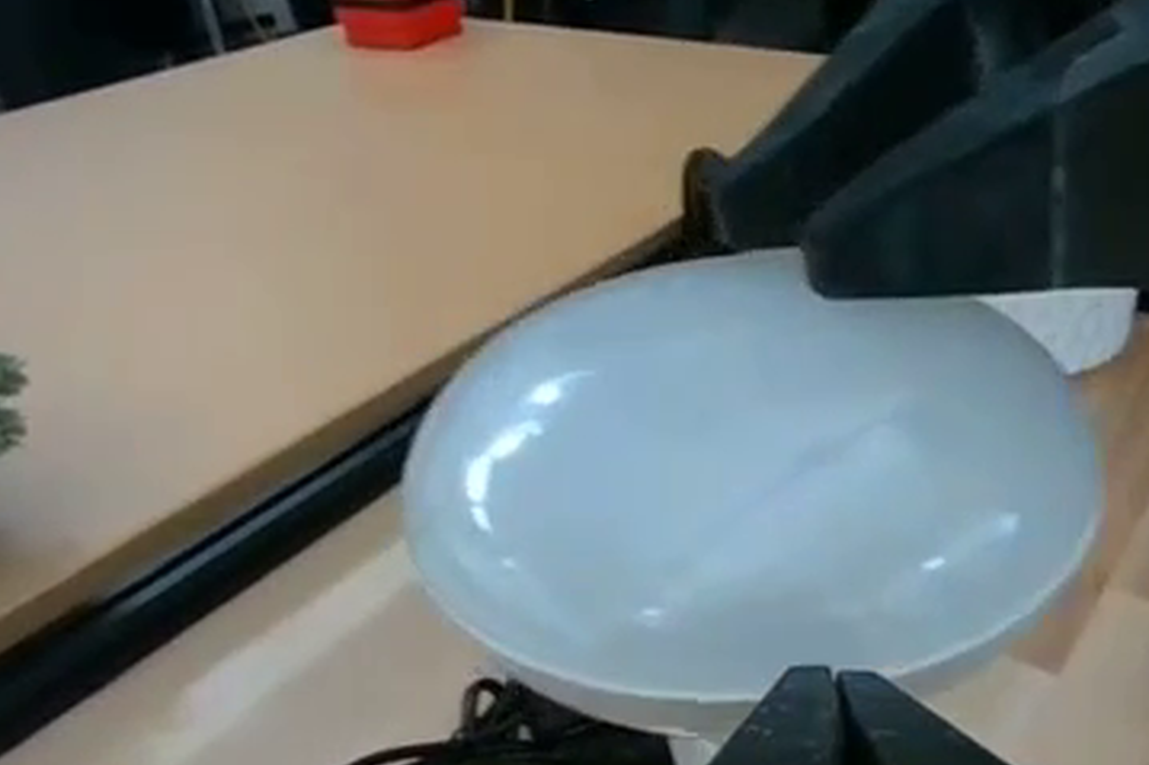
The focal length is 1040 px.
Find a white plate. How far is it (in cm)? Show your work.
Pixel: (756, 478)
Edges: (417, 563), (1080, 415)
Span in pixels = sqrt((1080 - 417)**2 + (563 - 415)**2) = 679 px
Actual span ~ 9.5 cm
Distance from the camera = focal length * actual span / span in pixels = 1040 * 9.5 / 679 = 14.6 cm
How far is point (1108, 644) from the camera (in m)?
0.35
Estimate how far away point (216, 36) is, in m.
3.49
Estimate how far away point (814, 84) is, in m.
0.15
